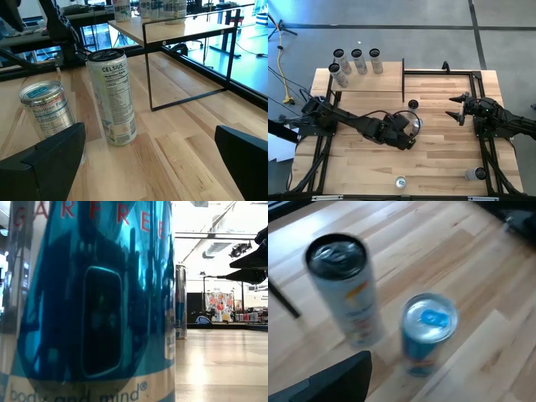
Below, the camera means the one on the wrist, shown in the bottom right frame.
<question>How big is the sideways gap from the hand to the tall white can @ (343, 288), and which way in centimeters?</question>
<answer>left by 9.0 centimetres</answer>
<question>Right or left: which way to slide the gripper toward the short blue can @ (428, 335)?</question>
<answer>left</answer>
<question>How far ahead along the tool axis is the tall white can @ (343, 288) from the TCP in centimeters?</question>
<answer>9.1 centimetres</answer>
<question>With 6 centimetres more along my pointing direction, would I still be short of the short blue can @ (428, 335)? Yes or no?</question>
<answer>yes</answer>
